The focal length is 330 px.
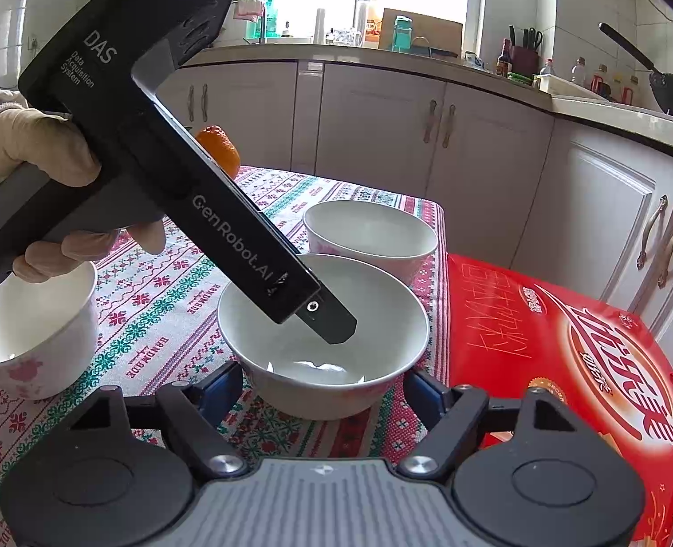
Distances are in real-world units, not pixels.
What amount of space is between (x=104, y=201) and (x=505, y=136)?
1077mm

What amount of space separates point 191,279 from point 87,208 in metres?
0.162

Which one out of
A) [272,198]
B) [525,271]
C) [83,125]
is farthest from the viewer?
[525,271]

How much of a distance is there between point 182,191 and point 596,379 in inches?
13.08

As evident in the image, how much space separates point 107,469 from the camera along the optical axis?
0.134ft

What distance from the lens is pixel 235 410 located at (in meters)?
0.163

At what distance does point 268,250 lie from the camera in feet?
0.330

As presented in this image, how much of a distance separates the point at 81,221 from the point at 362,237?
23.6 cm

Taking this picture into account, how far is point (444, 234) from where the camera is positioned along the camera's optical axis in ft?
1.326

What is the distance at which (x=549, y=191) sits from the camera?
84.8cm

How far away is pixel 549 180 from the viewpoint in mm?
856

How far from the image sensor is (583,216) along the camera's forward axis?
0.639 metres

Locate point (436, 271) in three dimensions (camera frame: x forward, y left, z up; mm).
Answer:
(319, -99, 3)

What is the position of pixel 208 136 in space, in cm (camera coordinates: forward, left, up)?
(40.5, 17.4, 19.0)

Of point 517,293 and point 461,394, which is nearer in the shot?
point 461,394

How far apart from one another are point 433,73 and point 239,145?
2.267ft

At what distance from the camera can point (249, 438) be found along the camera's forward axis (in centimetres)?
15.0

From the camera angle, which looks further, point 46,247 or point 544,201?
point 544,201

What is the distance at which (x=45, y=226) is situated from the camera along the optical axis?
0.335ft

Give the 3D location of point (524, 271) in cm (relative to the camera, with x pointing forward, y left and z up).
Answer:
(98.1, -62.8, 1.6)

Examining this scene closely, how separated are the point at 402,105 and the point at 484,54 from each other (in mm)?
665

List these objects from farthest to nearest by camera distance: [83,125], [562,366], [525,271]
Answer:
[525,271], [562,366], [83,125]

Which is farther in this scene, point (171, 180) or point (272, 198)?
point (272, 198)
